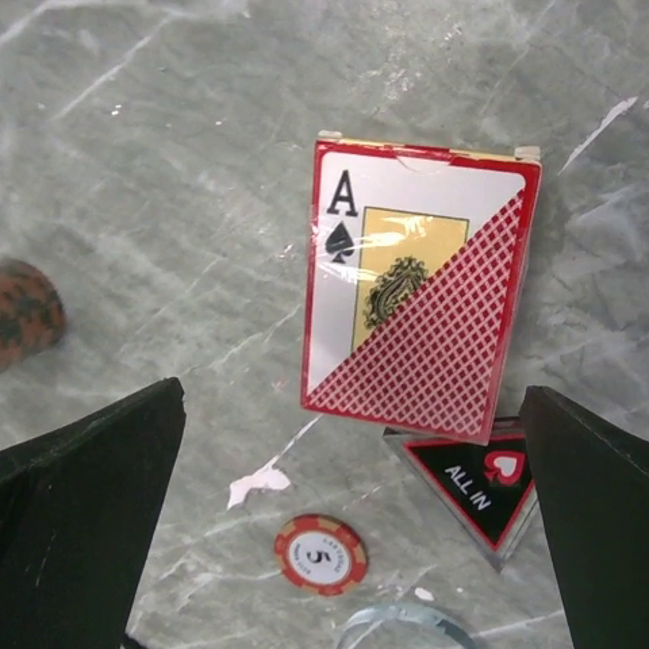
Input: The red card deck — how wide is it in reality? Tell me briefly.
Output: The red card deck is roughly 6.4 centimetres across.
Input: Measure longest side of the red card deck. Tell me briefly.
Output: From one end to the other, the red card deck is roughly 9.0 centimetres.
